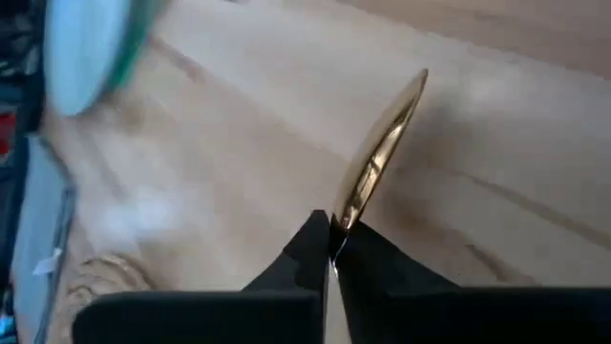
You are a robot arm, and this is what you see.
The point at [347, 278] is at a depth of 0.085 m.
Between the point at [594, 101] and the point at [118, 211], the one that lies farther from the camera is the point at [118, 211].
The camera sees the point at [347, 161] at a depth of 0.138 m.
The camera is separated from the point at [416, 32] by 0.122 m.
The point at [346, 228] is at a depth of 0.089 m.
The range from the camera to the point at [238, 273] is 0.180 m.
